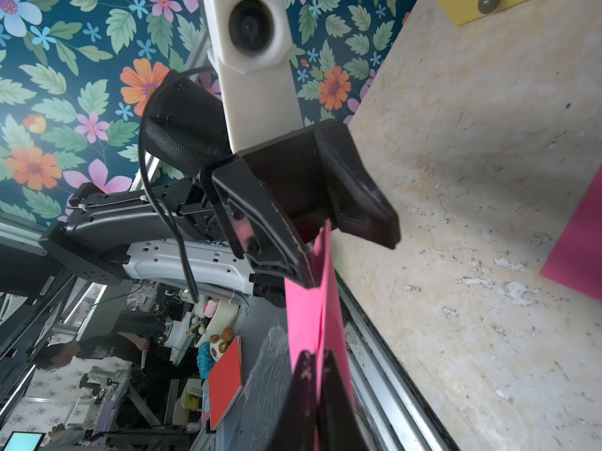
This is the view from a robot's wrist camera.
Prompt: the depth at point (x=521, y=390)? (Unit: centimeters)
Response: Approximately 21.8 centimetres.

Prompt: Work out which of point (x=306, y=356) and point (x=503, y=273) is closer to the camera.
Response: Point (x=306, y=356).

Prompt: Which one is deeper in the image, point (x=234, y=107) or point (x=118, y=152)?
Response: Point (x=118, y=152).

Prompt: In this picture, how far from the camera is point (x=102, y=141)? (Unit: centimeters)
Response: Approximately 57.5 centimetres.

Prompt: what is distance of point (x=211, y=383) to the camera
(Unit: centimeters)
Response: Approximately 75.4 centimetres.

